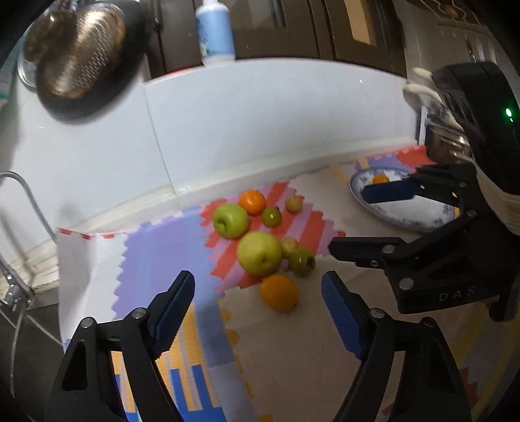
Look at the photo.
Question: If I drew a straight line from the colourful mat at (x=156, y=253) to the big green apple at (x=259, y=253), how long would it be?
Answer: 17.4 centimeters

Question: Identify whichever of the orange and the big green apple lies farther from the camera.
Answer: the big green apple

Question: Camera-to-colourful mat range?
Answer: 27.4 centimeters

